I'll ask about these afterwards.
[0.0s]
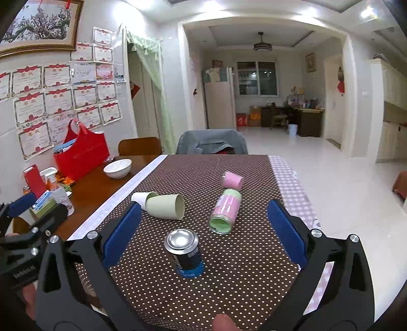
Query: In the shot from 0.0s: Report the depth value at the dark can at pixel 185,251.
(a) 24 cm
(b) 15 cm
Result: a
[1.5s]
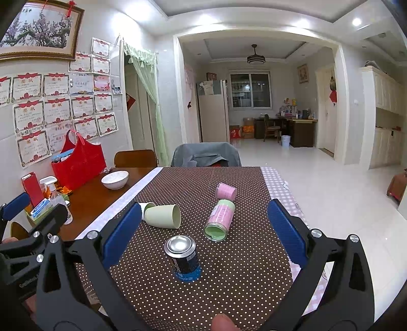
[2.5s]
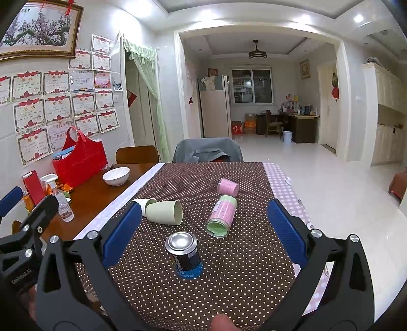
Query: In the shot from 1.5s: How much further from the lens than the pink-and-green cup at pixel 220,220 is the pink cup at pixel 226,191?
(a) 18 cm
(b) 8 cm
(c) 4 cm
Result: a
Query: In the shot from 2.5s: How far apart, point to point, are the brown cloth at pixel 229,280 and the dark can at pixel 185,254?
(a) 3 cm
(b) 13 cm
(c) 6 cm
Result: b
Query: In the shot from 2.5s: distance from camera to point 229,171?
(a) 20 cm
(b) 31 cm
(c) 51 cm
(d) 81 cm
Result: d
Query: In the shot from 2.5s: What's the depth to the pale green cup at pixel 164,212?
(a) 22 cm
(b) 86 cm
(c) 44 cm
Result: c
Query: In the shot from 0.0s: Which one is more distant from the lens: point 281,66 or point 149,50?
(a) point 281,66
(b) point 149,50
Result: a
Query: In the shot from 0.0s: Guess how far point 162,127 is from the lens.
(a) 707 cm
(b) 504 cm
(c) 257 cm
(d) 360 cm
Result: c
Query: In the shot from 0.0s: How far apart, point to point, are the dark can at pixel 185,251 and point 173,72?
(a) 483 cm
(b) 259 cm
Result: b
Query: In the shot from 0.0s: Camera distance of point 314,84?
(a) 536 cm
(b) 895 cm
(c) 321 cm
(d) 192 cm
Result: c
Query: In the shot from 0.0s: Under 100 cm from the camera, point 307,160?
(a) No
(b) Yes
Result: a
